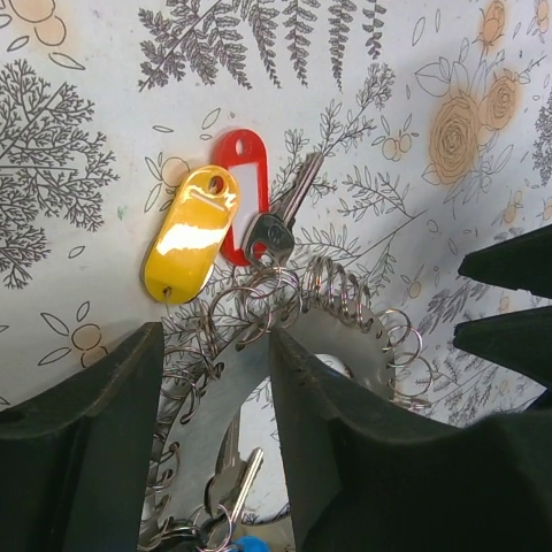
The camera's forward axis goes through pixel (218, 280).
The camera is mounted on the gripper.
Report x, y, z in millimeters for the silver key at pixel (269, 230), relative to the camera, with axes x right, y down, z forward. (19, -19, 169)
